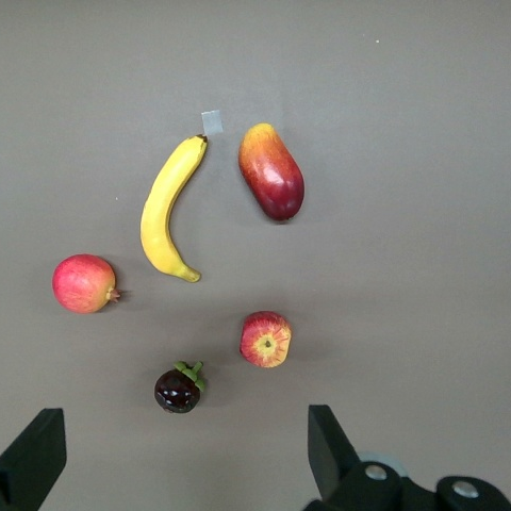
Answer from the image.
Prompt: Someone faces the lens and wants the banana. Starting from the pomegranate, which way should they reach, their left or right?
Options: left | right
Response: left

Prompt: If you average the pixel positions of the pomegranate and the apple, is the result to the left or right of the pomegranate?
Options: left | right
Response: right

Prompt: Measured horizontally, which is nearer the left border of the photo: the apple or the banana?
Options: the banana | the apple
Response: the banana

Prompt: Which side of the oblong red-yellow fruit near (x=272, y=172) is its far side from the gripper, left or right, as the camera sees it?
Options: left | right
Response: right

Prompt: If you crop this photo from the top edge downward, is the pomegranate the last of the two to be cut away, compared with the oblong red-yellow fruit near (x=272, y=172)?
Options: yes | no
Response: yes

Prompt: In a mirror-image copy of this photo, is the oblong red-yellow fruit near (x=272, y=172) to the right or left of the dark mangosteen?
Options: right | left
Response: left

